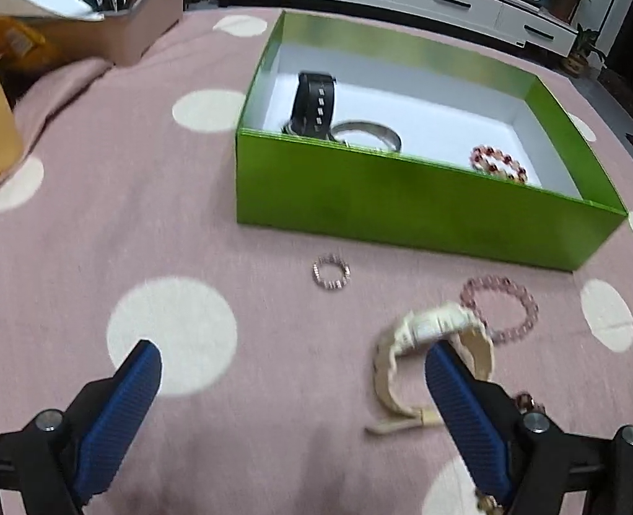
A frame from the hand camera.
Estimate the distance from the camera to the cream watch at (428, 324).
about 177 millimetres

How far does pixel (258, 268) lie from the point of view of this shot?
about 224 millimetres

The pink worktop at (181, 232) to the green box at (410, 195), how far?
about 141 millimetres

